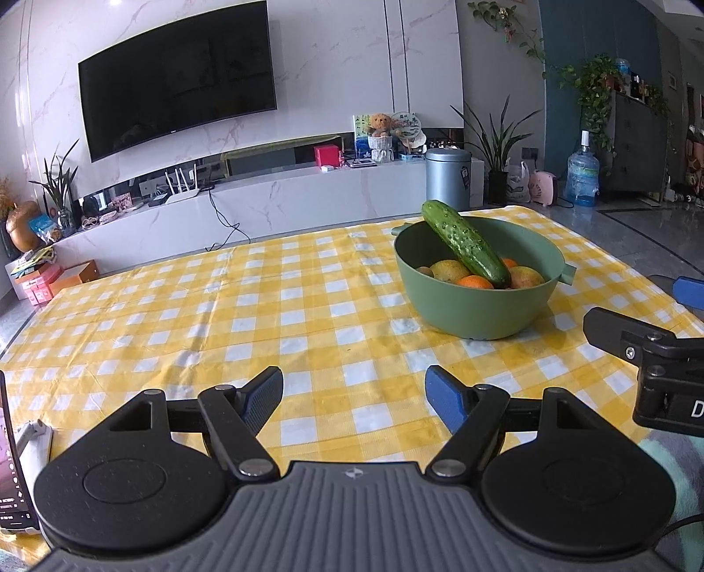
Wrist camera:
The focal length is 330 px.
Query: How far is the spot at pixel (x=357, y=393) from me, looking through this camera?
Result: roughly 0.29 m
Query: closer to camera: the spot at pixel (x=466, y=375) or the spot at pixel (x=543, y=122)?
Result: the spot at pixel (x=466, y=375)
Query: I want to know how far the spot at pixel (x=543, y=122) is from the spot at pixel (x=229, y=94).
Result: roughly 2.21 m
Query: Estimate depth: the spot at pixel (x=606, y=199).
Result: roughly 2.11 m
Query: The spot at pixel (x=229, y=94): how much farther than the spot at pixel (x=320, y=323)?
Result: roughly 1.09 m
Query: For this image, determine the depth of the spot at pixel (x=134, y=90).
Result: roughly 1.29 m
